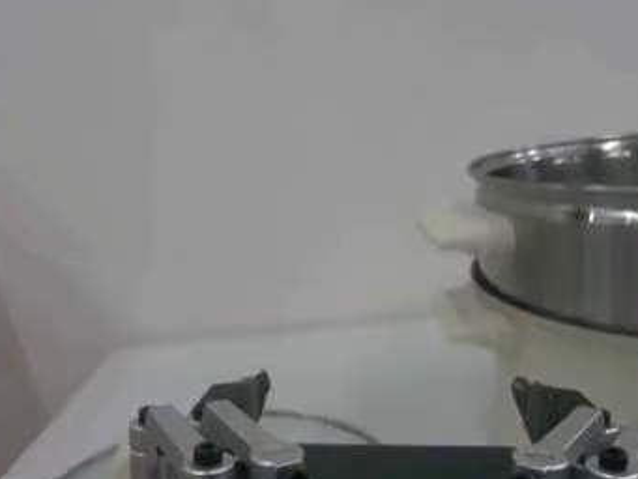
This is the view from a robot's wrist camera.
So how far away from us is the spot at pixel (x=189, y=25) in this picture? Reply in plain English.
Close to 695 millimetres.

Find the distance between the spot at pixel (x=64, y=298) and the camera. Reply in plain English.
Roughly 760 millimetres from the viewpoint.

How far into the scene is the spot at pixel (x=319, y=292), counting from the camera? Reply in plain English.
That's 738 millimetres.

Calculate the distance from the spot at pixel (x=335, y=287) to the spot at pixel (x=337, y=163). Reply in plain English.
That's roughly 145 millimetres.

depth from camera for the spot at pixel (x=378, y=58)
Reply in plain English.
About 689 millimetres from the camera.

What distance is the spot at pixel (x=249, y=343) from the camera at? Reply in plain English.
It's about 736 millimetres away.

